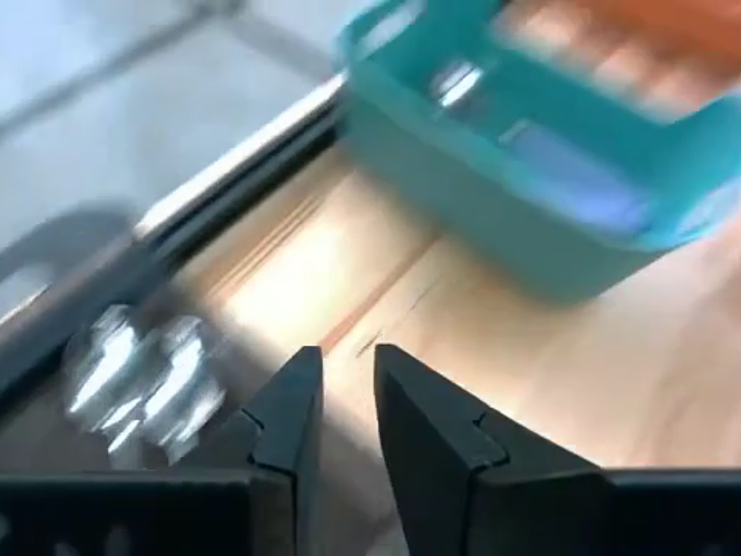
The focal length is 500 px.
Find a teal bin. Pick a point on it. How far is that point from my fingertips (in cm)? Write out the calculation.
Where the fingertips would meet: at (353, 371), depth: about 11.0 cm
Teal bin: at (686, 161), depth: about 28.4 cm
Forward = object depth - fingertip depth = 28.4 - 11.0 = 17.4 cm
Right of the fingertips: about 20.8 cm
Down from the fingertips: about -8.9 cm
Straight-line distance = sqrt(forward^2 + right^2 + down^2) = sqrt(17.4^2 + 20.8^2 + (-8.9)^2) = 28.5 cm
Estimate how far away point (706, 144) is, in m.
0.273
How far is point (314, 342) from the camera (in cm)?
25.9
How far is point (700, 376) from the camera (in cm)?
25.4
